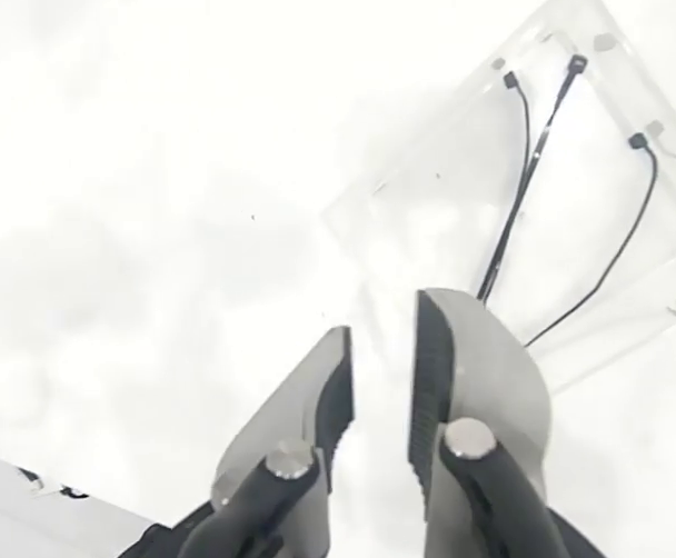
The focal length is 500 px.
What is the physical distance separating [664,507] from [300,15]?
0.236 m

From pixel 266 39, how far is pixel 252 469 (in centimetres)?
15.9

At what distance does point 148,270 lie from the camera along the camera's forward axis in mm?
233

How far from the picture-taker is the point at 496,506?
0.070 m

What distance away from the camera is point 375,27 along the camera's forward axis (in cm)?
17.6

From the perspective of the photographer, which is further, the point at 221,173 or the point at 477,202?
the point at 221,173

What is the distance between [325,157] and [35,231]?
150 mm

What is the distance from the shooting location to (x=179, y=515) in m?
0.270

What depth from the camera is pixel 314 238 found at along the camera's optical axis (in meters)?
0.203

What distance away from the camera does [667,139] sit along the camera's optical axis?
156mm

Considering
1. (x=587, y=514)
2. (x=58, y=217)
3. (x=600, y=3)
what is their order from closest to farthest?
(x=600, y=3), (x=587, y=514), (x=58, y=217)

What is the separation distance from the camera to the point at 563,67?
0.527 ft

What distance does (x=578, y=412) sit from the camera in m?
0.186

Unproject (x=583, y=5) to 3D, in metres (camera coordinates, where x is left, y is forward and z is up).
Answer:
(-0.076, 0.155, 0.083)

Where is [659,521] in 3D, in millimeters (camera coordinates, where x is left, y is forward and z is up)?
(-134, 187, -101)

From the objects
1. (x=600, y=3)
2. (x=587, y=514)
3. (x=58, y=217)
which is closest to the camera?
(x=600, y=3)

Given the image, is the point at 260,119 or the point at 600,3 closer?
the point at 600,3

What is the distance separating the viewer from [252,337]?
0.225m

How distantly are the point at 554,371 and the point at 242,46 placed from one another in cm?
17.0

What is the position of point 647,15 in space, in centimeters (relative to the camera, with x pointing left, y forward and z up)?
(-9.4, 15.0, 7.8)

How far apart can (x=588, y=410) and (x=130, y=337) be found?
211 millimetres

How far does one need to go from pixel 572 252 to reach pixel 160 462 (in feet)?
0.749

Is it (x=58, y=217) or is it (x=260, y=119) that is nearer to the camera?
(x=260, y=119)
